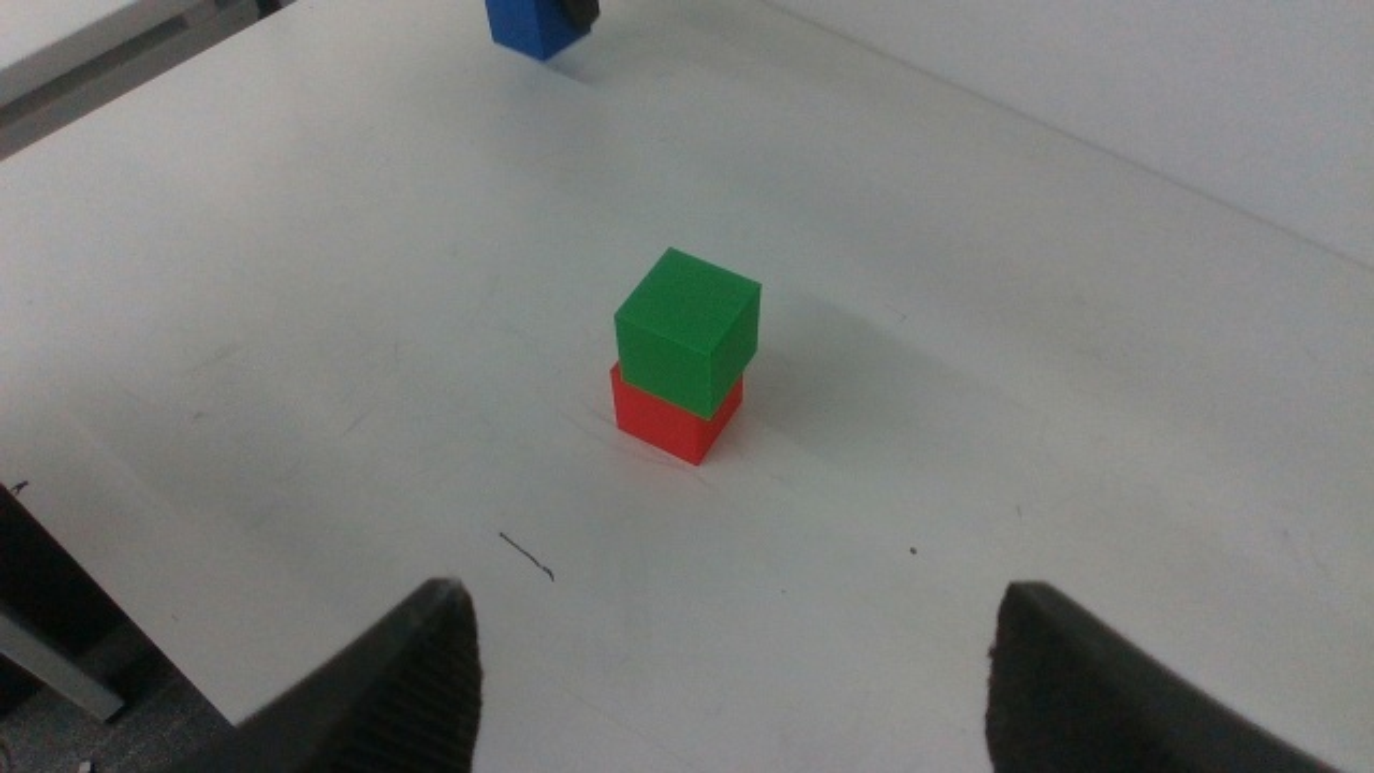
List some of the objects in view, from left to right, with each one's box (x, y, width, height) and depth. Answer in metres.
1. red cube: [610, 363, 133, 103], 0.495 m
2. green cube: [614, 249, 148, 170], 0.437 m

